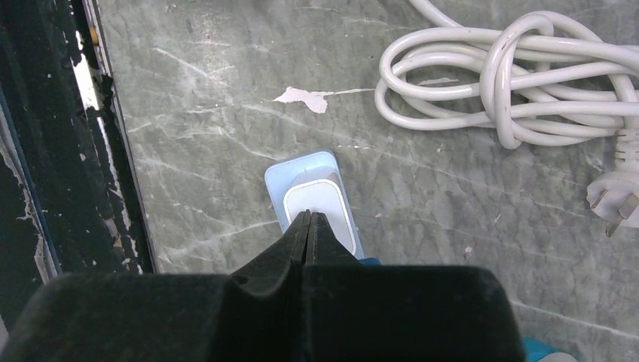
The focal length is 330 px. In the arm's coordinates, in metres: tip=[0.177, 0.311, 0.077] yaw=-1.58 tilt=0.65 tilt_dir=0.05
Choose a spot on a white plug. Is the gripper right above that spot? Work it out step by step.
White plug: at (614, 205)
Where the gripper would land: (317, 200)
Error right in the image ≈ 0.169 m
Error up in the image ≈ -0.004 m
Image right, in the arm's axes = (cos(yaw), sin(yaw)) = (cos(-1.58), sin(-1.58)) = (-0.009, -1.000)
Image up, in the arm's axes = (-sin(yaw), cos(yaw)) = (1.000, -0.009)
Move = error right * image right + error up * image up = 0.169 * (-0.009, -1.000) + (-0.004) * (1.000, -0.009) = (-0.006, -0.169) m
Target = tip + move = (0.177, 0.311) + (-0.006, -0.169) = (0.171, 0.142) m
Length of the move = sqrt((-0.006)^2 + (-0.169)^2) = 0.169 m
Lined up (within 0.02 m)? 0.169 >= 0.02, so no
